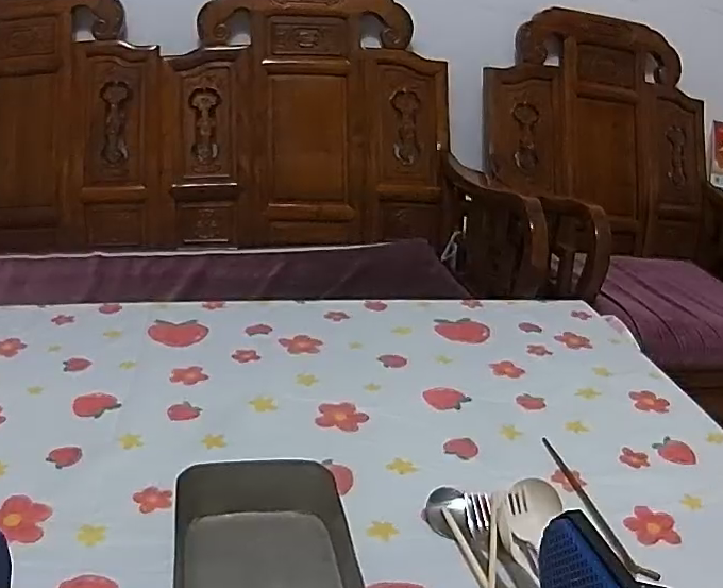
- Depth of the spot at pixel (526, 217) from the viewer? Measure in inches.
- 43.2 inches, roughly.
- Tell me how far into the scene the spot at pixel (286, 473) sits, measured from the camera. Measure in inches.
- Close to 20.0 inches.
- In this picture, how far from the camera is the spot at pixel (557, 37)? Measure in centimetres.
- The camera is 161.5 centimetres from the spot at pixel (557, 37).
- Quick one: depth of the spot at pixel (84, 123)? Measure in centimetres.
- 145.5 centimetres from the camera.
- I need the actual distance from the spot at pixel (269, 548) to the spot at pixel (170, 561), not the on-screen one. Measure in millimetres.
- Straight line: 79 millimetres.
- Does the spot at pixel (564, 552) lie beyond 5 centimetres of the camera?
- yep
